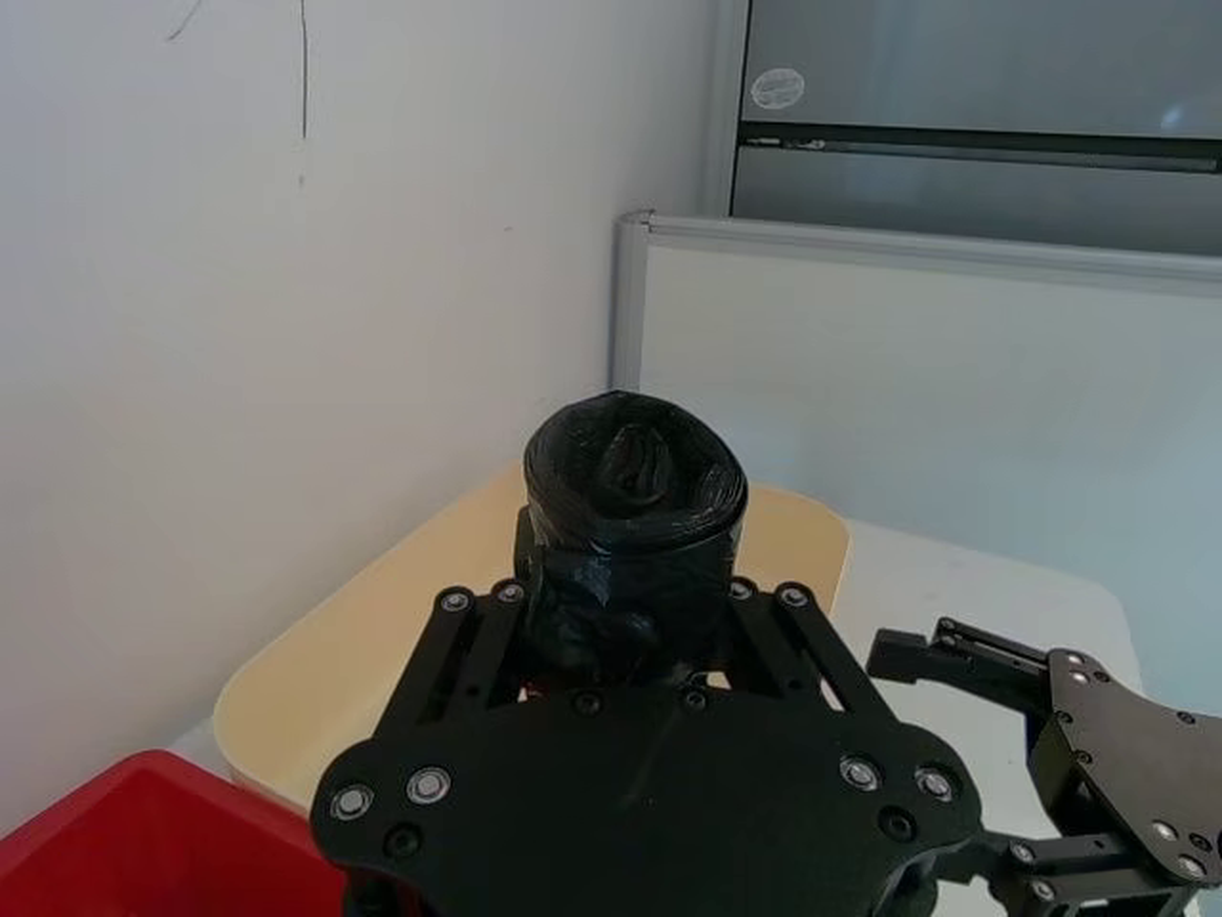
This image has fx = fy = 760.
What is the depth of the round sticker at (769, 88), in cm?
100.9
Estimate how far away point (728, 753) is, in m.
0.126
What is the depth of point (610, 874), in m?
0.106
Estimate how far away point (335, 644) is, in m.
0.459
